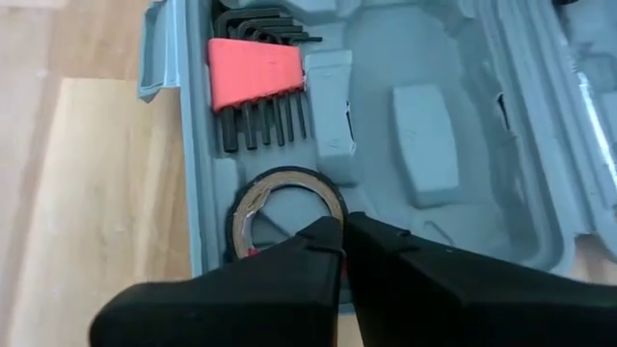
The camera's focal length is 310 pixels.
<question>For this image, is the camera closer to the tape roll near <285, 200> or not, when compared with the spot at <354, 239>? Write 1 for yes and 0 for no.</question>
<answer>0</answer>
